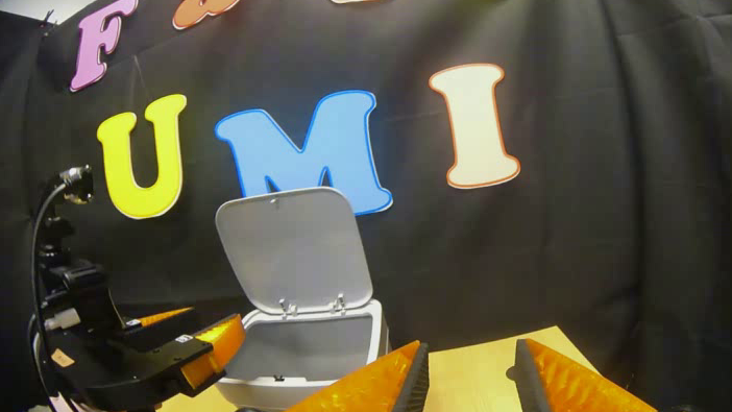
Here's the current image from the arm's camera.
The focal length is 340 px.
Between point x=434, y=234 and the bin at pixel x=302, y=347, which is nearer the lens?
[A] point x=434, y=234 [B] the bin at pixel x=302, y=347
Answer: [B] the bin at pixel x=302, y=347
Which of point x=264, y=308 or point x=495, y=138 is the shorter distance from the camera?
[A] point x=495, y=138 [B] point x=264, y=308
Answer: [B] point x=264, y=308
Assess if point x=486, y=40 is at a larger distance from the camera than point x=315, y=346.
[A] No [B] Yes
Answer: [B] Yes
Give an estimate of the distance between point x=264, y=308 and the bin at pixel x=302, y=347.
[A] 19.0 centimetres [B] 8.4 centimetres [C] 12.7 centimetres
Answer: [B] 8.4 centimetres
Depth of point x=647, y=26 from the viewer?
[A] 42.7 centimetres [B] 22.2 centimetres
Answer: [A] 42.7 centimetres
